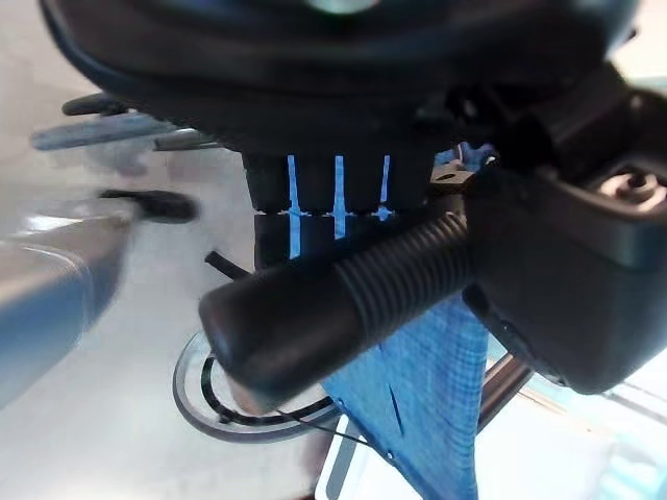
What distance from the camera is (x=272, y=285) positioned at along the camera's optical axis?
0.228ft

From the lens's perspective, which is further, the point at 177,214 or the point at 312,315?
the point at 177,214

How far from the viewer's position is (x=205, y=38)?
1.74 inches

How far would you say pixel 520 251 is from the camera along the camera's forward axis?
6.6 cm

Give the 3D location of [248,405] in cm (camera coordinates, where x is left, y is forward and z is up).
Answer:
(2.3, 7.3, -3.4)

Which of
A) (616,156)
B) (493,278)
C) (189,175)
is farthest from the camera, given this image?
(189,175)

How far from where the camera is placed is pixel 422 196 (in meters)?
0.103

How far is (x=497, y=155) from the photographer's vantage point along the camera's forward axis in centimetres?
6.7

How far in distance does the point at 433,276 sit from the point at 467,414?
0.520ft

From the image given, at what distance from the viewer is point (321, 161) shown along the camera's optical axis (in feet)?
0.358

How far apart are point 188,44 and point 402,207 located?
0.070m

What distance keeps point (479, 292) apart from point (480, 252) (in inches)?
0.57

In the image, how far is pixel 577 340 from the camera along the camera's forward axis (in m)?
0.064

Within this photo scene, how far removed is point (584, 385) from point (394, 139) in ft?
0.228

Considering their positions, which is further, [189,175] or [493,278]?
[189,175]

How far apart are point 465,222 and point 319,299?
4.3 centimetres

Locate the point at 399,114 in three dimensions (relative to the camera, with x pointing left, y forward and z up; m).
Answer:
(-0.010, 0.062, 0.029)

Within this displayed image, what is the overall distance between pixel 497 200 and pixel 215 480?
1123 millimetres

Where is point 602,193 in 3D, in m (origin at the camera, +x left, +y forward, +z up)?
(-0.044, 0.055, 0.012)

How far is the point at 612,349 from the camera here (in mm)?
60

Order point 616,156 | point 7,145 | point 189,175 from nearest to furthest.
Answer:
1. point 616,156
2. point 7,145
3. point 189,175

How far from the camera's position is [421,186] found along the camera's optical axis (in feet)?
0.327
